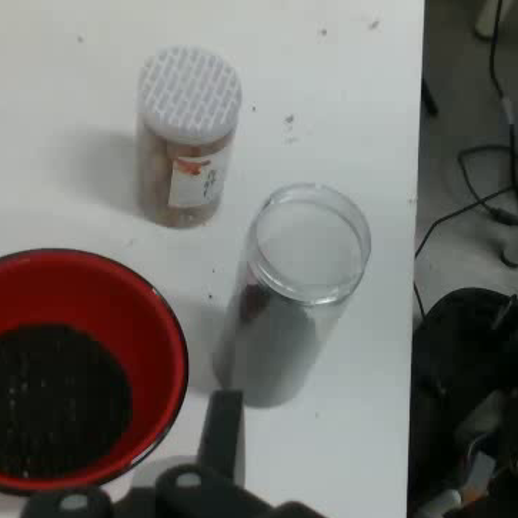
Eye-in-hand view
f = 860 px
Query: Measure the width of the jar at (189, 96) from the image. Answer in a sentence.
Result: Measured across, the jar at (189, 96) comes to 6.0 cm.
